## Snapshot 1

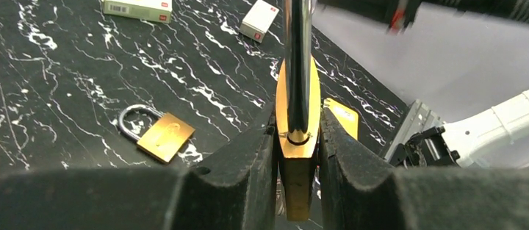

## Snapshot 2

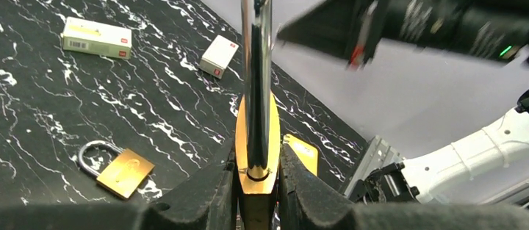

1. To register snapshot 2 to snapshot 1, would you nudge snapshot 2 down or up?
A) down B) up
B
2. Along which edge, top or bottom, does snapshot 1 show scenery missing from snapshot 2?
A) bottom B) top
A
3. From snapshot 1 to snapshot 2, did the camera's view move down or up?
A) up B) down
A
